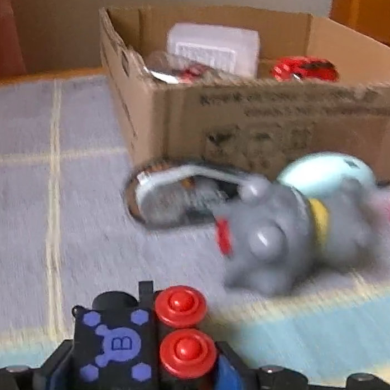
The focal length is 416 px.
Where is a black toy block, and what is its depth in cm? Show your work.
Pixel: (138, 357)
Edge pixels: (70, 355), (216, 348)
Size in the image = √((216 - 70)² + (355 - 348)²) = 146 px
Real size ≈ 4.5 cm
Depth = focal length × real size / size in the image = 416 × 4.5 / 146 = 12.8 cm
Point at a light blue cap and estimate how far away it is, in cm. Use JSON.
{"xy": [330, 172], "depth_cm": 18.7}
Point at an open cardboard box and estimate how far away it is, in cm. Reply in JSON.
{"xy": [291, 122], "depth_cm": 20.6}
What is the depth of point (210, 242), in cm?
21.4
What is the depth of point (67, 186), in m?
0.25
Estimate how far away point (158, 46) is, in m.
0.39
